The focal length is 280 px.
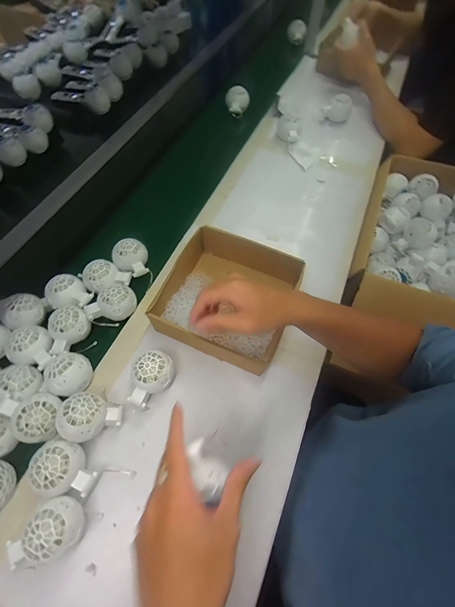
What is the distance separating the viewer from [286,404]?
1.533 ft

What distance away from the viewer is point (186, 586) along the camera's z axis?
0.197m

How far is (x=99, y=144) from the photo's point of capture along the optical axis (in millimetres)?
830

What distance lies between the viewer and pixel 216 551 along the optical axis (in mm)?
214

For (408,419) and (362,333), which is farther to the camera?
(362,333)

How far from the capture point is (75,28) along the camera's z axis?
91.0 cm

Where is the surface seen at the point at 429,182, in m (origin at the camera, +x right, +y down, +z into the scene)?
(0.469, -0.282, 0.640)

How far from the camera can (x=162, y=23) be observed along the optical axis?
87.7cm

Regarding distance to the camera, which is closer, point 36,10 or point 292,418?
point 292,418

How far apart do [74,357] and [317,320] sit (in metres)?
0.360

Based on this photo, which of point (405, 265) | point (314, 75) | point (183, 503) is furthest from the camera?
point (314, 75)

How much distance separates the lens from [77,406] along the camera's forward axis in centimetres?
36.4

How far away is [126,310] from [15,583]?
357 millimetres

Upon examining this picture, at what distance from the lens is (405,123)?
69.9 cm

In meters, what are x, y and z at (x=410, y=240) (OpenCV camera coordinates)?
(0.406, -0.139, 0.611)

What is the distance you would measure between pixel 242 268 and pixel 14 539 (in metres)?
0.496

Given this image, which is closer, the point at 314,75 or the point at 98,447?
the point at 98,447

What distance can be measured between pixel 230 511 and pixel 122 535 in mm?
220

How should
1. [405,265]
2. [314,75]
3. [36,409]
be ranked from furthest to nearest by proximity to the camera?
[314,75]
[405,265]
[36,409]

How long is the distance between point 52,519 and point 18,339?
9.75 inches

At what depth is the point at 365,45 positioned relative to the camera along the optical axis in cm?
74.2

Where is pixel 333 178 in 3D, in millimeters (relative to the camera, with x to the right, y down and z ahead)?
(250, -294, 650)

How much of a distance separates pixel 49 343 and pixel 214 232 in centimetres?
32.8
